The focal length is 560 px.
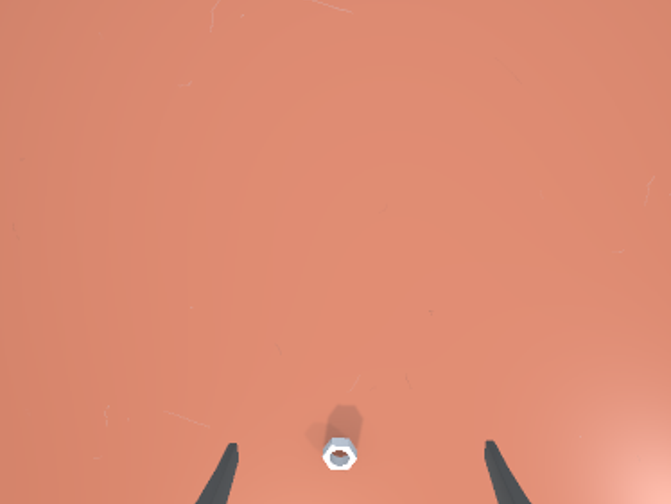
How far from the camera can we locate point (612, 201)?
0.249 m

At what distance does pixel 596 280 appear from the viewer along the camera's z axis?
26.0 centimetres

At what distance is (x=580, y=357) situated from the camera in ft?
0.892

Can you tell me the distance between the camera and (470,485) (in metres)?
0.297

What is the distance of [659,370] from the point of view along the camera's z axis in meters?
0.272

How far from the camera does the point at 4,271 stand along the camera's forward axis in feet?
0.911

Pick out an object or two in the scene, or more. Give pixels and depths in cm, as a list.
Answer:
- nut (339, 461): 29.1 cm

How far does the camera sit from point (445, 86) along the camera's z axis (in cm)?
24.1
